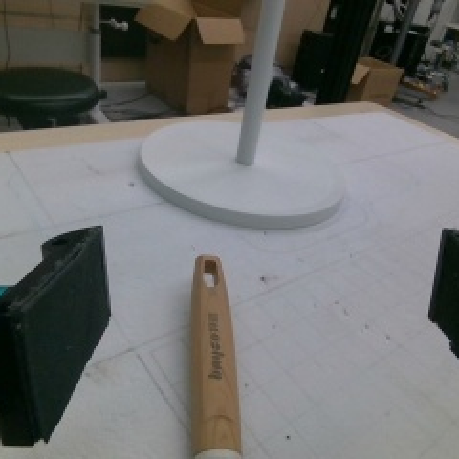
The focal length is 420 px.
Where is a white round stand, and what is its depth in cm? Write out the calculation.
Pixel: (282, 194)
Opposite edges: (141, 149), (339, 201)
Apparent size = √((339 − 141)² + (201 − 149)²) = 205 px
Physical size ≈ 19.8 cm
Distance from the camera = focal length × physical size ÷ apparent size = 420 × 19.8 ÷ 205 = 40.6 cm
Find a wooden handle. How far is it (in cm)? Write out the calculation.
Pixel: (213, 375)
Opposite edges: (192, 356), (234, 356)
Apparent size = 234 − 192 = 42 px
Physical size ≈ 2.1 cm
Distance from the camera = focal length × physical size ÷ apparent size = 420 × 2.1 ÷ 42 = 21.0 cm
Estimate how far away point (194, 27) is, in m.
2.15
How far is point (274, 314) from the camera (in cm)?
26.8
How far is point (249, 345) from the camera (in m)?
0.24
